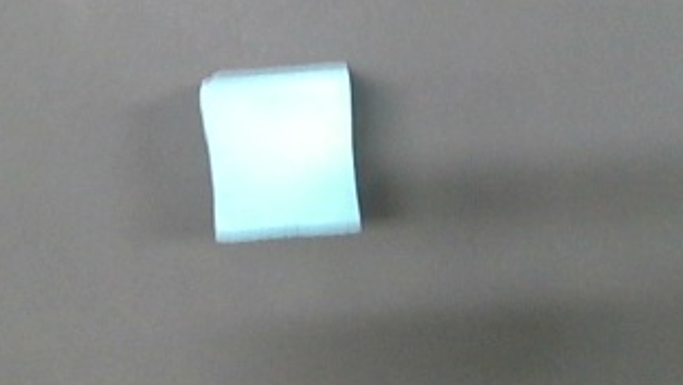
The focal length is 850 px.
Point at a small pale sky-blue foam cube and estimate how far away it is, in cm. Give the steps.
Location: (277, 126)
Edge pixels: (273, 69), (286, 236)
Size in the image = √((286 - 273)² + (236 - 69)²) = 168 px
Real size ≈ 6.4 cm
Depth = focal length × real size / size in the image = 850 × 6.4 / 168 = 32.4 cm
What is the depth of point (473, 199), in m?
0.38
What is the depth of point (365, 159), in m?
0.38
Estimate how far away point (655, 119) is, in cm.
37.5
